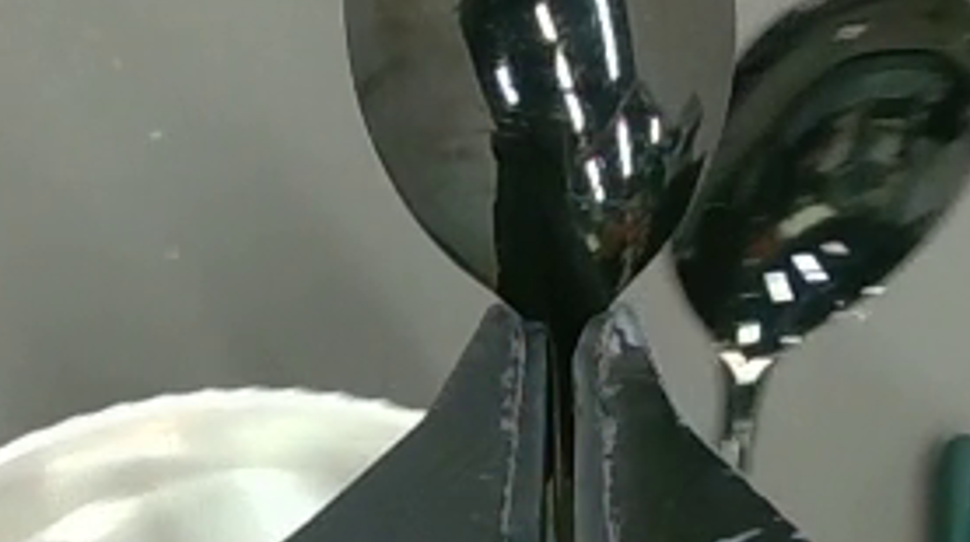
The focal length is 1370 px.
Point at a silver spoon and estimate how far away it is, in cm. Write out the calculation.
Location: (541, 12)
Opposite edges: (355, 85), (726, 85)
Size in the image = 726 - 355 = 371 px
True size ≈ 3.6 cm
Depth = focal length · true size / size in the image = 1370 · 3.6 / 371 = 13.3 cm
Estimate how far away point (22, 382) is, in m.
0.277
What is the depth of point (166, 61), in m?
0.306
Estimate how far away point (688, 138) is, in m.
0.134
